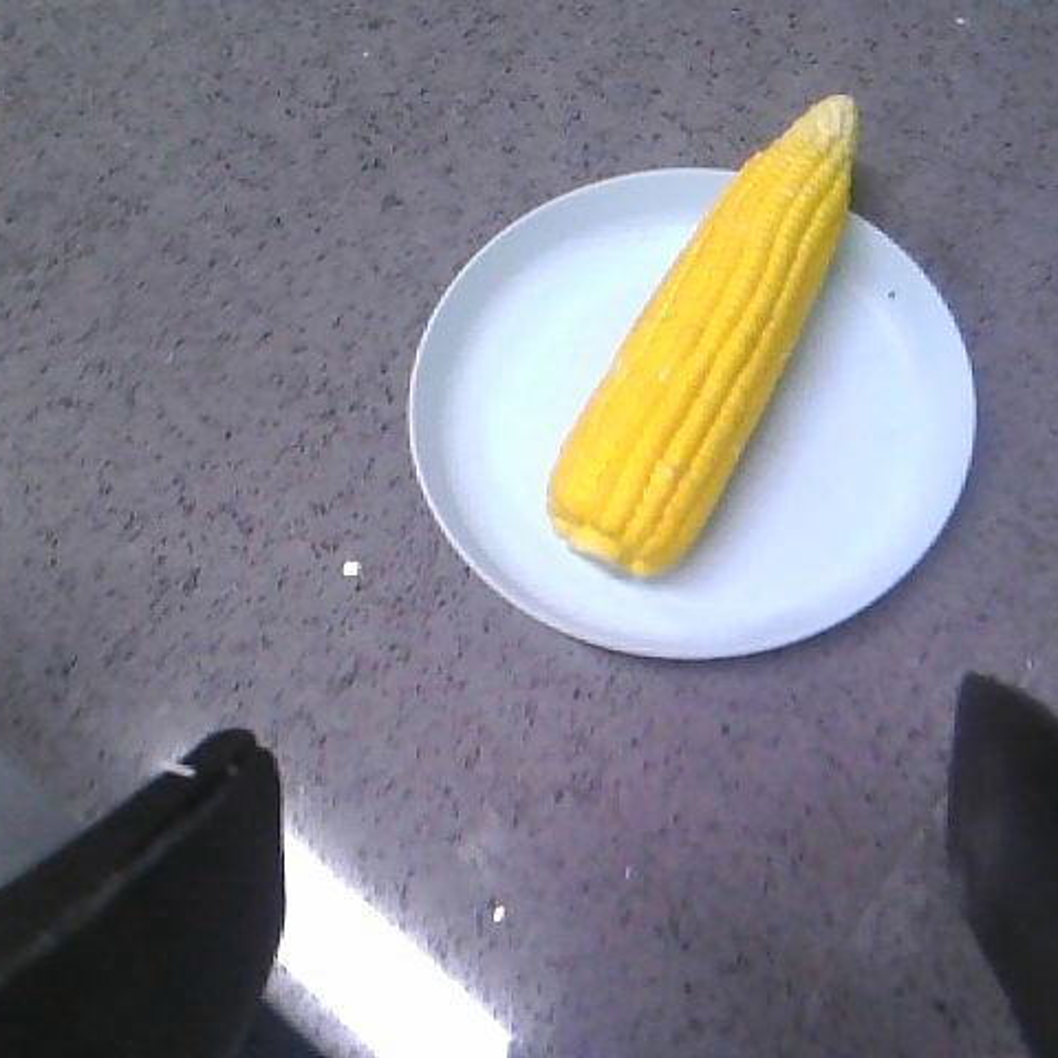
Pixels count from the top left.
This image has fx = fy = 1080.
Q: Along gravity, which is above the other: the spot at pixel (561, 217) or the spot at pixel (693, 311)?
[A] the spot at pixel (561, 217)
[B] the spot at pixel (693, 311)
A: [B]
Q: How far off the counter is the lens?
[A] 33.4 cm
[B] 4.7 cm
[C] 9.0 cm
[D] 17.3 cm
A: [A]
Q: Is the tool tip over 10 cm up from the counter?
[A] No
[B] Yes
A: [B]
